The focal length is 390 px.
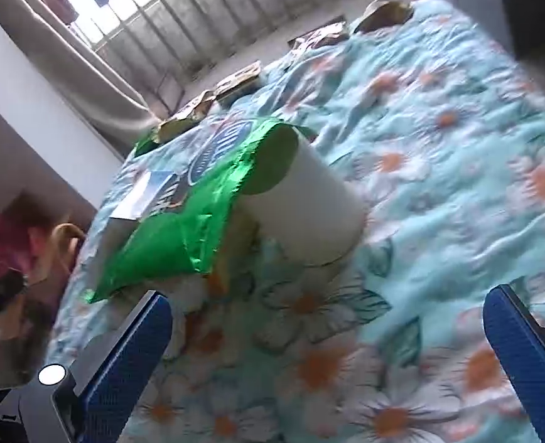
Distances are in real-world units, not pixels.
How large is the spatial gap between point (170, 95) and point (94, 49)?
68.1 centimetres

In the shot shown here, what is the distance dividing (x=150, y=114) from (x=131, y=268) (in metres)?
1.47

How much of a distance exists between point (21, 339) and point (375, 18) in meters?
1.30

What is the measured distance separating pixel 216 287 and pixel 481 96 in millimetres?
264

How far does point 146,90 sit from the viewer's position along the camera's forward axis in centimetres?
233.0

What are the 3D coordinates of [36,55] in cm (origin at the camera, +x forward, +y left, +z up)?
(114.5, 90.0, 57.7)

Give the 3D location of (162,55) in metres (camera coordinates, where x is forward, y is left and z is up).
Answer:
(2.278, 0.739, 1.049)

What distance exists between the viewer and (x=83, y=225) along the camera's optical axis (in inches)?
49.65

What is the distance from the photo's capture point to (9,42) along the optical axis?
40.10 inches

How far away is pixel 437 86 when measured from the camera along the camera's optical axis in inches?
12.05

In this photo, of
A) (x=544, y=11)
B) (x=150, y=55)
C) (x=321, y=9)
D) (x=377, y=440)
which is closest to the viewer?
(x=377, y=440)

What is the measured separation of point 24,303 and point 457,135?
126.3 cm

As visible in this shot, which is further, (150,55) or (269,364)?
(150,55)

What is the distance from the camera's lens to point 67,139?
3.955 ft

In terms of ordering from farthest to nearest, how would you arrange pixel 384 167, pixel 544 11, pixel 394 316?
pixel 544 11
pixel 384 167
pixel 394 316

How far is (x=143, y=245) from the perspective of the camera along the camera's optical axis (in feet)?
0.72

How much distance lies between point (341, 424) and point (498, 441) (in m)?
0.09

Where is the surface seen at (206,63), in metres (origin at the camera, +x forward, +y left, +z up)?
(2.342, 0.448, 1.012)

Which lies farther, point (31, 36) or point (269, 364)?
point (31, 36)

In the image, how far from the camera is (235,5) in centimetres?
207.0

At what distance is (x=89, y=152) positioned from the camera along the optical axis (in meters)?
1.30

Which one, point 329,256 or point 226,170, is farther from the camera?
point 329,256

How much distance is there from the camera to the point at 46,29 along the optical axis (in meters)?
1.14
